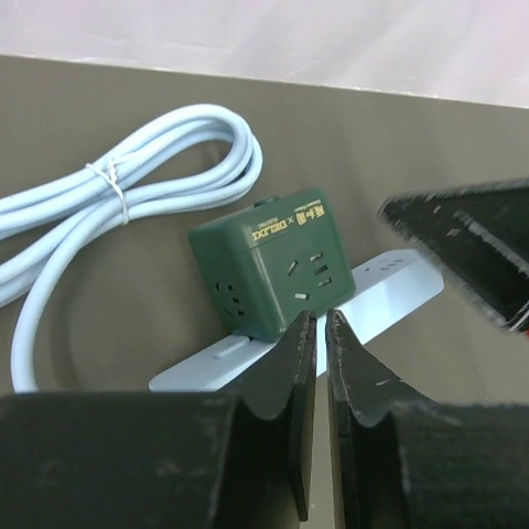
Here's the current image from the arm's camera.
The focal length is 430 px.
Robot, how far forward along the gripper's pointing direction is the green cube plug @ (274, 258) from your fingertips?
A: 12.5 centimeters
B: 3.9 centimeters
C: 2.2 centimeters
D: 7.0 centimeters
B
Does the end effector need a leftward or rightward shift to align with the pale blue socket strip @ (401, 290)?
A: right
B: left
A
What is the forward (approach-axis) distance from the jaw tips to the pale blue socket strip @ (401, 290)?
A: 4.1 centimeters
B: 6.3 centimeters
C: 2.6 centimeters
B
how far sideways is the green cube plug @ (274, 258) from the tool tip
left 1.9 centimeters
